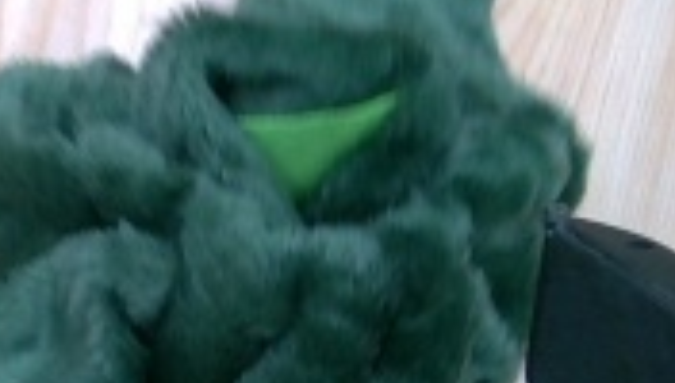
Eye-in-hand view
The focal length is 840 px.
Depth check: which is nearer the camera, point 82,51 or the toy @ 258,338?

The toy @ 258,338

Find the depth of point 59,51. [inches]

8.3 in

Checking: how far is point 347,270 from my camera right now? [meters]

0.111 m

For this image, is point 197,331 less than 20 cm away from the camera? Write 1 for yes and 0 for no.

1

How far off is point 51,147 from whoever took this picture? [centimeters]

12.2 cm

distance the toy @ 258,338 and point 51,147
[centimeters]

4.4 cm

